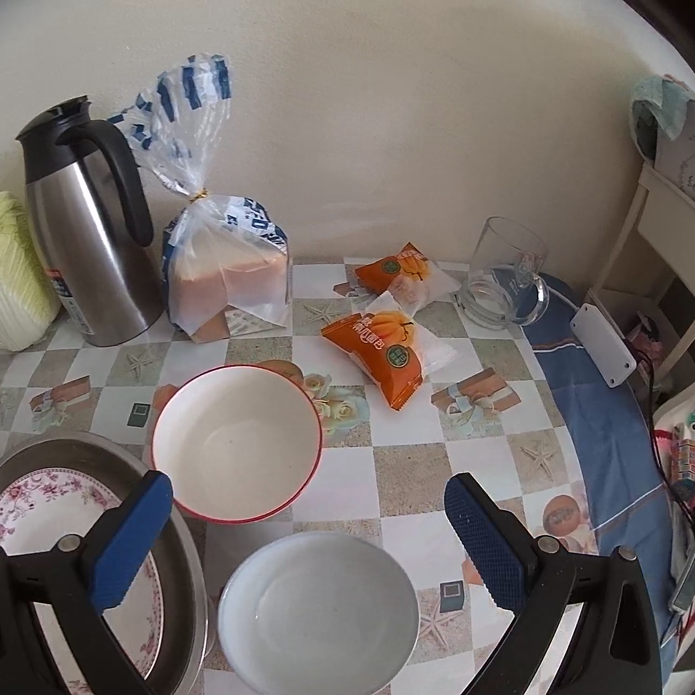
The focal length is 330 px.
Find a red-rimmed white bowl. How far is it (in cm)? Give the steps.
Pixel: (239, 440)
Opposite edges: (198, 376), (279, 511)
Span in the image = √((279 − 198)² + (511 − 376)²) = 157 px
Physical span ≈ 11.7 cm
Depth = focal length × physical span ÷ span in the image = 330 × 11.7 ÷ 157 = 24.6 cm
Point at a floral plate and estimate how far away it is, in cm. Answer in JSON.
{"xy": [46, 505], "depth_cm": 18.5}
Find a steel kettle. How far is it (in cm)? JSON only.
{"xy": [90, 221], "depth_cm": 23.2}
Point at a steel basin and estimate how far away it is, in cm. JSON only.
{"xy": [84, 452], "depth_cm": 20.4}
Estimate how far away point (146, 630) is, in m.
0.150
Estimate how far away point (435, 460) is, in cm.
25.6
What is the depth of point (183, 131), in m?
0.185
